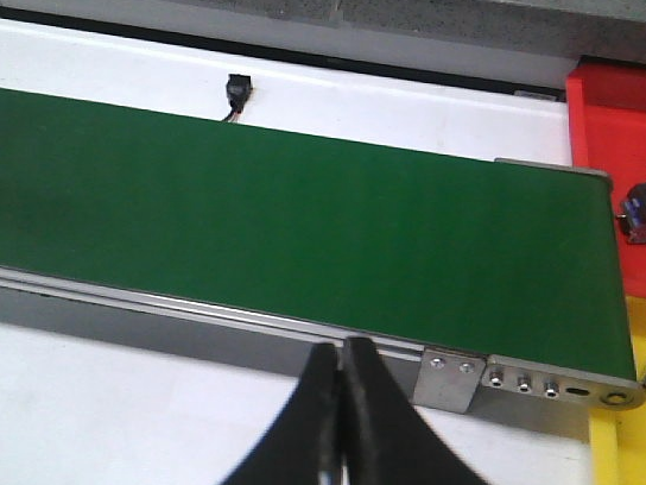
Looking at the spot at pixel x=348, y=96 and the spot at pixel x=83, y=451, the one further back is the spot at pixel x=348, y=96.
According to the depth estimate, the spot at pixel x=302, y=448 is 7.6 cm from the camera.
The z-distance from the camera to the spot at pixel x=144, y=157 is 39.9 cm.
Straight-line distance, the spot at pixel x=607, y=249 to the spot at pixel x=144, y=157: 30.3 cm.
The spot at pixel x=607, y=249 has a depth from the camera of 35.3 cm.
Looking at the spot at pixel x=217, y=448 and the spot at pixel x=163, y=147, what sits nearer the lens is the spot at pixel x=217, y=448.
